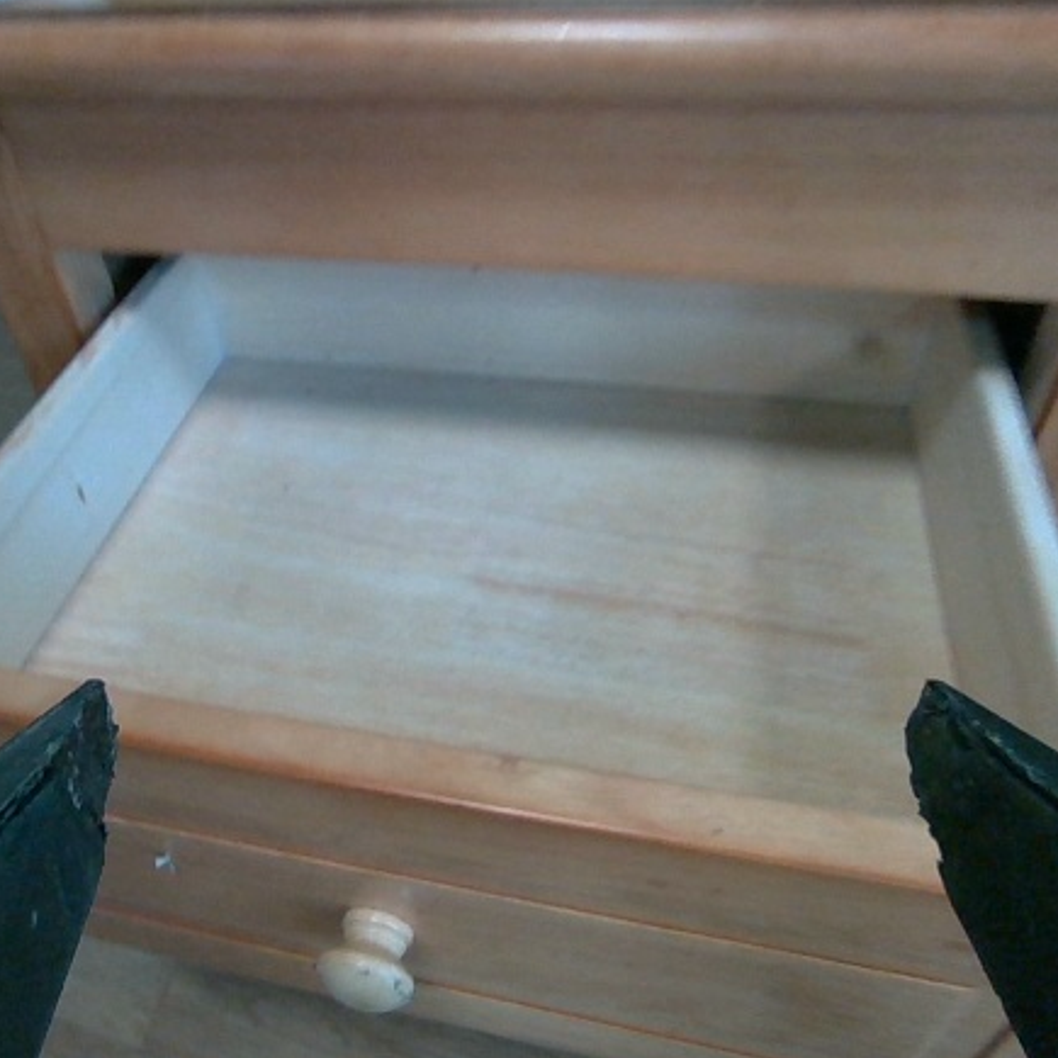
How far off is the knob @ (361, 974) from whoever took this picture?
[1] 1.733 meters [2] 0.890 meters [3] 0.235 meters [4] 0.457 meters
3
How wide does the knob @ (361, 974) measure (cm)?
2.1 centimeters
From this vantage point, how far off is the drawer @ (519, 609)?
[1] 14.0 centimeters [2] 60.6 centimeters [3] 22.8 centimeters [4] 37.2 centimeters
4
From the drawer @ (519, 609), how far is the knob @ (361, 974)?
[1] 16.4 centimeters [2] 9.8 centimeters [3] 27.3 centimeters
1
